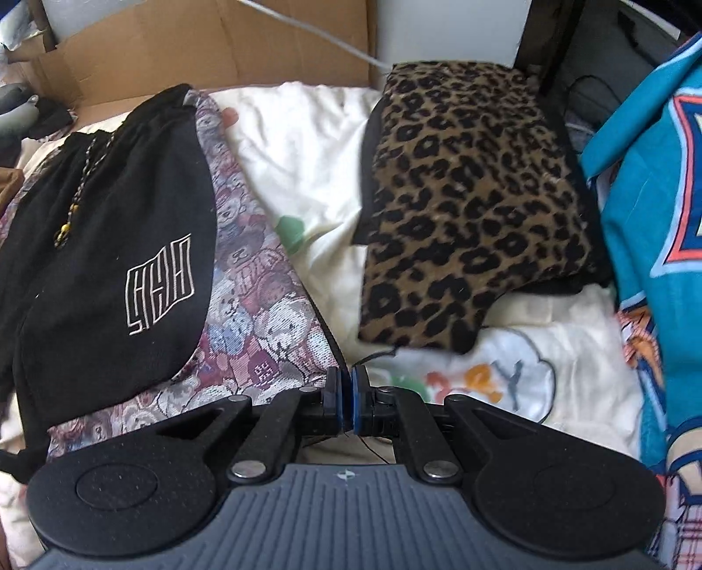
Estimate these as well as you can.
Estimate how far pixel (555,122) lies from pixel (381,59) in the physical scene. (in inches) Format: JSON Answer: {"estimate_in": 9.5}
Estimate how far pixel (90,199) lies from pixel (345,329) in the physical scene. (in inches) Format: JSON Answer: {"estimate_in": 14.4}
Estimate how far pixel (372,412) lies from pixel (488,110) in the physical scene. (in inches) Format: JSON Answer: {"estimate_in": 12.3}
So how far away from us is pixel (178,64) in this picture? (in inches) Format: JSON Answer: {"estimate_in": 16.3}
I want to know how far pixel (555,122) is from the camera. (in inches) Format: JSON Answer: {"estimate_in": 11.6}
